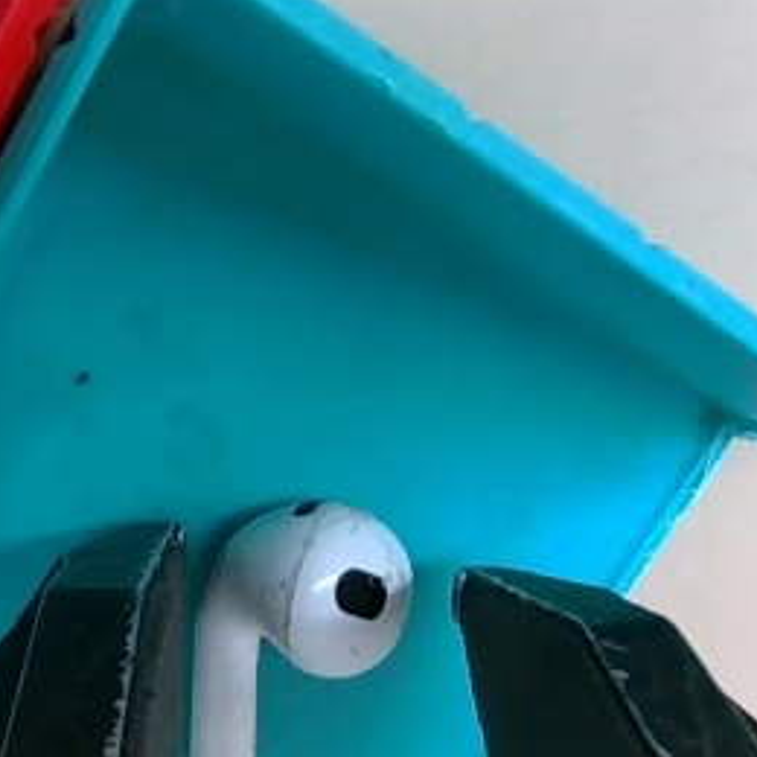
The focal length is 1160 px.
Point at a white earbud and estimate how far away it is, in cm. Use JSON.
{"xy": [310, 575], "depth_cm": 9.7}
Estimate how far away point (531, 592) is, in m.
0.10
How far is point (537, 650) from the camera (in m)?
0.09
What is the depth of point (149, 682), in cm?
7.8
